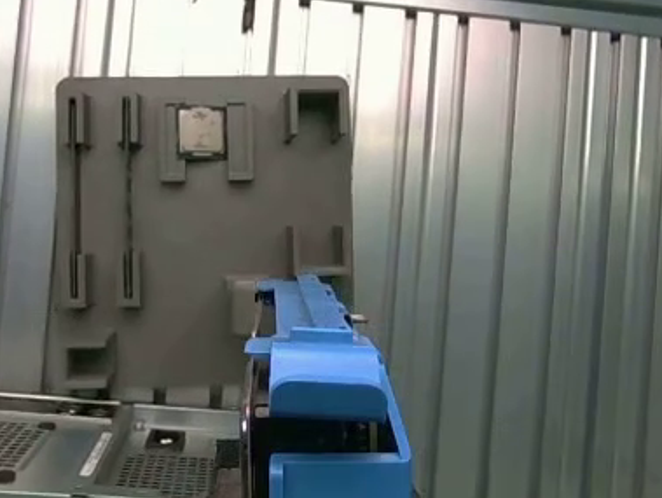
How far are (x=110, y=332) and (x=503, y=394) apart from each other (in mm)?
288

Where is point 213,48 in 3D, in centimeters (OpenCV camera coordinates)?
(-8.5, -14.6, 48.9)

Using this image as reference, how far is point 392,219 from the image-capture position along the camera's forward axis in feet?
1.685

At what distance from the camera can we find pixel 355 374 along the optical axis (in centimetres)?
10.8

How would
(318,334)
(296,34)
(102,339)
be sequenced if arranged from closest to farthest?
1. (318,334)
2. (102,339)
3. (296,34)

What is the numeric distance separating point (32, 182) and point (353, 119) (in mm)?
236

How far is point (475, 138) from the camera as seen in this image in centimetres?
52.2

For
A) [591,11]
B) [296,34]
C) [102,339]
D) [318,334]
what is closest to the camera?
[318,334]

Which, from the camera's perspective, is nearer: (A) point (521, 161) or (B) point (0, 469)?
(B) point (0, 469)

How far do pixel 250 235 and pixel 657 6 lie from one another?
14.02 inches

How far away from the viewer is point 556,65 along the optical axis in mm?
530

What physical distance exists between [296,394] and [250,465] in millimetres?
15

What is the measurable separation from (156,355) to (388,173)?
0.212 metres

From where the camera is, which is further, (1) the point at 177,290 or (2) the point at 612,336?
(2) the point at 612,336

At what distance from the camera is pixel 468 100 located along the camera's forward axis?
20.47 inches

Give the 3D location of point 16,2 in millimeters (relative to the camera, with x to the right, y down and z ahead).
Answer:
(-225, -176, 465)

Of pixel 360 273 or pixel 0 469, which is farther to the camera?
pixel 360 273

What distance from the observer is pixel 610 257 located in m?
0.540

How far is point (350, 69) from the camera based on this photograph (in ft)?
1.659

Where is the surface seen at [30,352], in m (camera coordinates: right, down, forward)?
(-0.212, 0.073, 0.475)

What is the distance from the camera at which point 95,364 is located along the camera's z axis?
455 millimetres

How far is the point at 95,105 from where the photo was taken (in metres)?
0.467

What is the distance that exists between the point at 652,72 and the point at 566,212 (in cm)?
12.8
